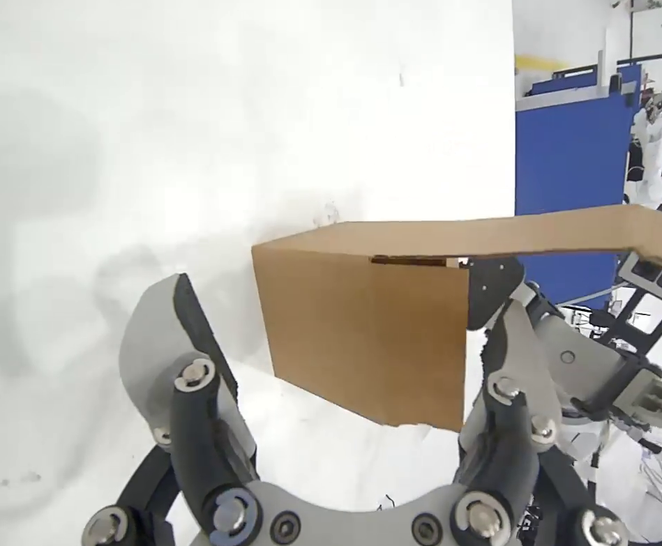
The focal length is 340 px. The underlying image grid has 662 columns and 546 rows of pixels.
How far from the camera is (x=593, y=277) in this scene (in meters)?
0.913

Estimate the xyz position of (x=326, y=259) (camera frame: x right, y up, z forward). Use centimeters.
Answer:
(-0.2, 0.5, 14.3)

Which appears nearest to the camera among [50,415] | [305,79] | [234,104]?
[50,415]

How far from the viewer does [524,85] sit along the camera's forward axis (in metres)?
2.623

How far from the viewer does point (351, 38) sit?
8.71 inches

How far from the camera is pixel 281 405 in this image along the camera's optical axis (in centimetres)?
20.5

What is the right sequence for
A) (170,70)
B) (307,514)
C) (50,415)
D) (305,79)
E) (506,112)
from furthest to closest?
1. (506,112)
2. (305,79)
3. (170,70)
4. (50,415)
5. (307,514)

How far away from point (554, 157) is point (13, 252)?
1.110 m

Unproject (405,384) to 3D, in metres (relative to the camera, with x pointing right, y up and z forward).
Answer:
(0.031, -0.046, 0.134)

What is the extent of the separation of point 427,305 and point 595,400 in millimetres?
159

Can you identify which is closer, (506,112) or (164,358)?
(164,358)

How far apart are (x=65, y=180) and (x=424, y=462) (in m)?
0.416

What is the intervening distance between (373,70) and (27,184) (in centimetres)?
21.4

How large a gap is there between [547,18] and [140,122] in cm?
401.3

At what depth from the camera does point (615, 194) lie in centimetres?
82.6

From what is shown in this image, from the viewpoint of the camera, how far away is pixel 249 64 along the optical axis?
0.172 metres

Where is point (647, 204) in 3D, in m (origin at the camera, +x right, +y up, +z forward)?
(1.886, 0.420, 1.816)

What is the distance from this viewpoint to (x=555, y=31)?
3008 millimetres

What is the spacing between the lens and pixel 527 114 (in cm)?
90.8

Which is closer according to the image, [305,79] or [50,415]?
[50,415]

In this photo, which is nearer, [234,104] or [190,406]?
[190,406]

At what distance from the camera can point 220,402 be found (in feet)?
0.265

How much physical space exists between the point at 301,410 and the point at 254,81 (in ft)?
0.635
